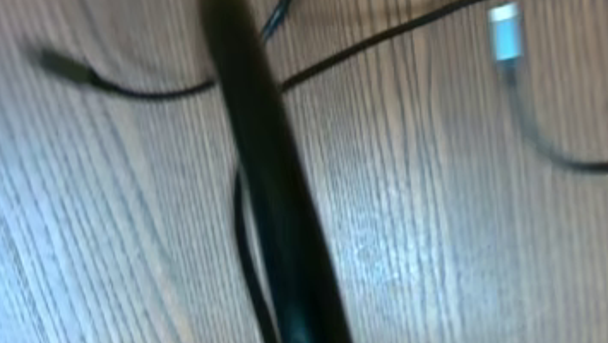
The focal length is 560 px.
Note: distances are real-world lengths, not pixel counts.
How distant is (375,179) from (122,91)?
0.14 metres

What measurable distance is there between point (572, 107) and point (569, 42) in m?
0.04

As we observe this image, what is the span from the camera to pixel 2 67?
1.055 feet

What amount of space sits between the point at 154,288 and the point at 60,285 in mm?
52

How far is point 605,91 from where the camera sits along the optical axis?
0.30 metres

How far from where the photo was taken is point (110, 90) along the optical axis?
32.0 centimetres

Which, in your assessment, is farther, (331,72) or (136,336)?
(136,336)

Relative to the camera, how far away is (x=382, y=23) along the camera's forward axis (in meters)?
0.31

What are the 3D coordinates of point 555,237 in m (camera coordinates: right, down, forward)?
(0.152, 0.039, 0.318)

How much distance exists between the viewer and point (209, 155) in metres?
0.32

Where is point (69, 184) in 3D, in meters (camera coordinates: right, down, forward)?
(-0.127, 0.008, 0.328)

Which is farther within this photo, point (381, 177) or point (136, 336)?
point (136, 336)

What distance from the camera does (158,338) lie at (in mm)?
339

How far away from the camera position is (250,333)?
0.34 metres

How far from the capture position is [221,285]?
33.2 centimetres

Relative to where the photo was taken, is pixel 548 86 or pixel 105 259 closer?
pixel 548 86

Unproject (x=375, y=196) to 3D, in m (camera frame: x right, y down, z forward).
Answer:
(0.042, 0.014, 0.320)

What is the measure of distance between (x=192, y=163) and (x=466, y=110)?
15.6cm

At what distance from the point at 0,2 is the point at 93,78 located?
0.06 metres

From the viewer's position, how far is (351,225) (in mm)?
323

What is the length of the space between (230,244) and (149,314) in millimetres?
64
